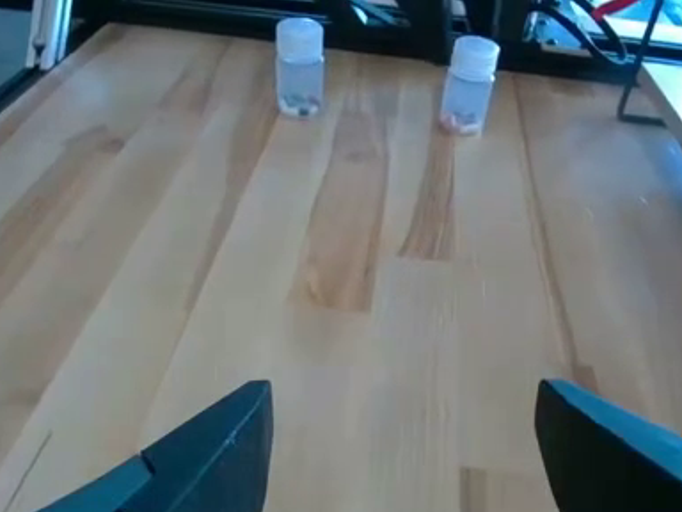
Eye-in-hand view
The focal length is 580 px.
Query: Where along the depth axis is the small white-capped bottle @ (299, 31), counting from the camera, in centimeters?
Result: 39.5 centimeters
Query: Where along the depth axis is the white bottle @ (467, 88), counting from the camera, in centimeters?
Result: 41.0 centimeters
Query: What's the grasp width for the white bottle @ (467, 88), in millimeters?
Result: 33 millimeters
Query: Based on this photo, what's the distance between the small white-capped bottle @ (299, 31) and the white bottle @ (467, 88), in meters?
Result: 0.123 meters
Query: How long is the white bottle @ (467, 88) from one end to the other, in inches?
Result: 2.5 inches
